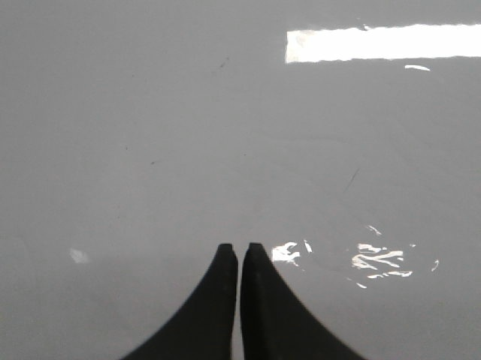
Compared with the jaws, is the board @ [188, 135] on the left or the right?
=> Left.
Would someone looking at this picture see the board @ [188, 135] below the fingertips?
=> No.
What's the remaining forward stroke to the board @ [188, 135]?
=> Around 10.5 centimetres.
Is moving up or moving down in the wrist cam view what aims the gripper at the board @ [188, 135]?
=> Up.
